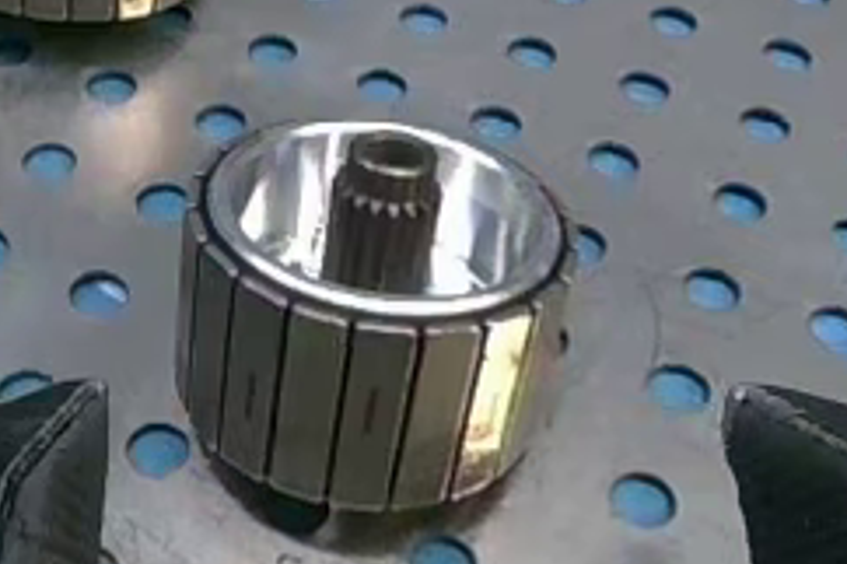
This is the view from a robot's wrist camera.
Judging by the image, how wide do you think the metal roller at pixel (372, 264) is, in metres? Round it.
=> Somewhere near 0.03 metres.
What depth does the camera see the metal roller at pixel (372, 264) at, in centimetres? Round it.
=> Maybe 12 centimetres.
